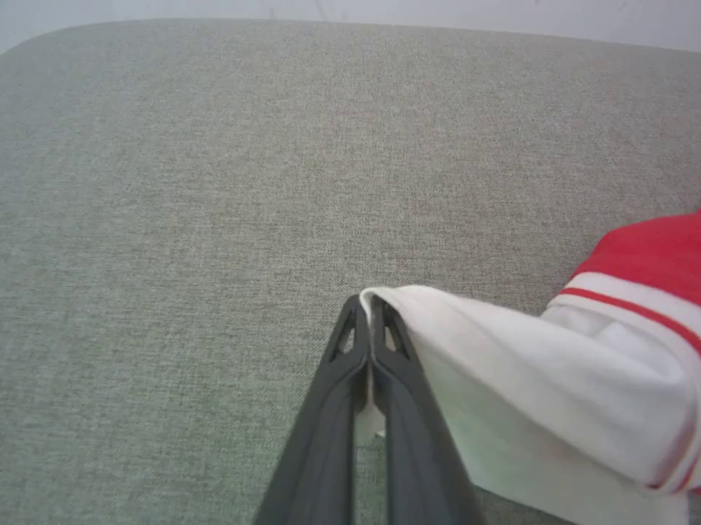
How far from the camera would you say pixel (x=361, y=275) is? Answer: That's 14.8 centimeters.
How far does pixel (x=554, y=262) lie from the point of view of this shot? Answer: That's 14.5 centimeters.
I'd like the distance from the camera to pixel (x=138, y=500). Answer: Its depth is about 11.7 centimeters.
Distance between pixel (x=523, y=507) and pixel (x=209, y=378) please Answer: Around 11.1 centimeters.
